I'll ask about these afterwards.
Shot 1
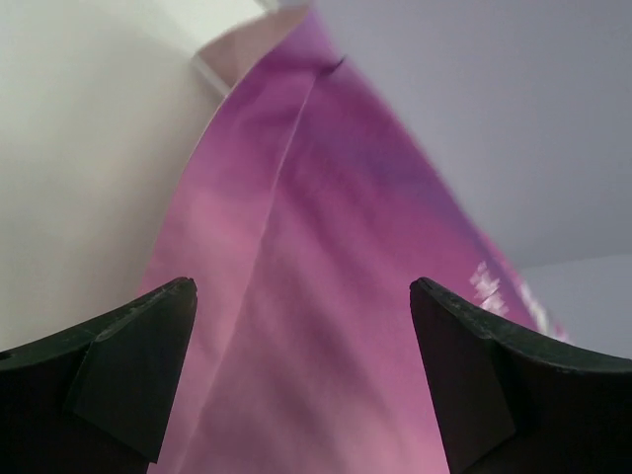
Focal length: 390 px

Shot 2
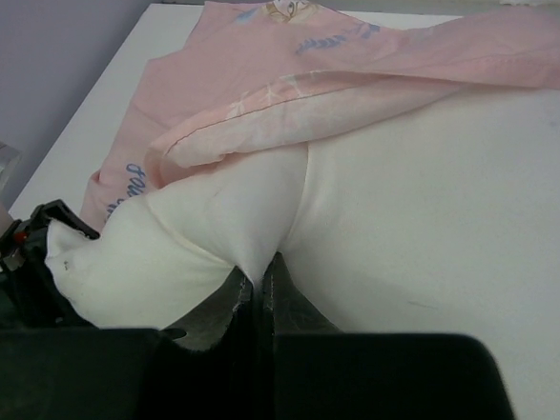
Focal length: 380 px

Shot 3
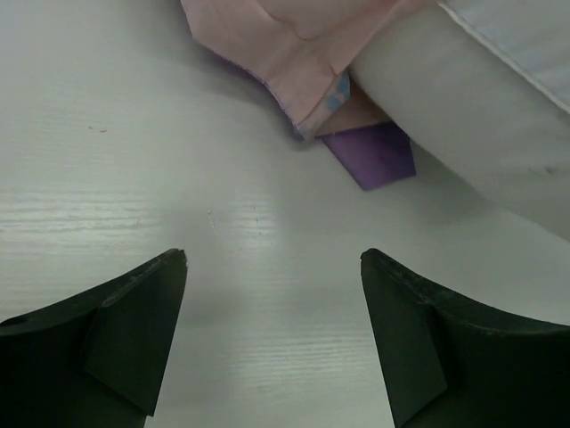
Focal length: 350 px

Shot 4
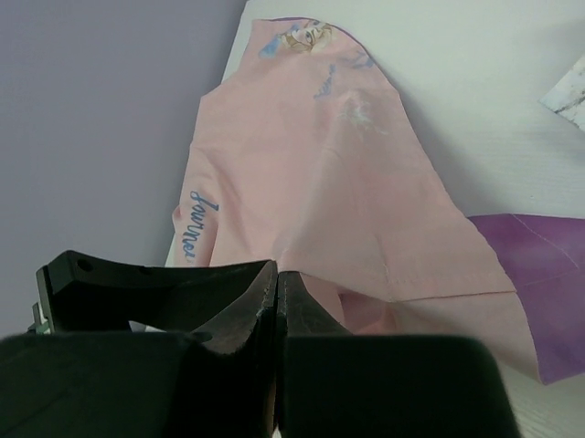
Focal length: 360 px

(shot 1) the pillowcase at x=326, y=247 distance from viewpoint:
0.211 m
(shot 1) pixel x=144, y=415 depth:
0.106 m
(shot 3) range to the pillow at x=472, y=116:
0.175 m
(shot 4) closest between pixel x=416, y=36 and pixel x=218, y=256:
Pixel x=416, y=36
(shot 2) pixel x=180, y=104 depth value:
0.504 m
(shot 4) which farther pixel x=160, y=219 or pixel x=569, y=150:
Pixel x=160, y=219
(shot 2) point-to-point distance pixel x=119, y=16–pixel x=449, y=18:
0.574 m
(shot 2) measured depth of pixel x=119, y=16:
0.686 m
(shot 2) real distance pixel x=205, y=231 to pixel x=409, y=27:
0.392 m
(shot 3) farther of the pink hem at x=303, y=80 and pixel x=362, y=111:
Pixel x=362, y=111
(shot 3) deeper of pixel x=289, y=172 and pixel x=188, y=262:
Pixel x=289, y=172
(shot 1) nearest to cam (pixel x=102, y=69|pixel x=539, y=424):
Pixel x=539, y=424
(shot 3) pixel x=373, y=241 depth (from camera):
0.278 m
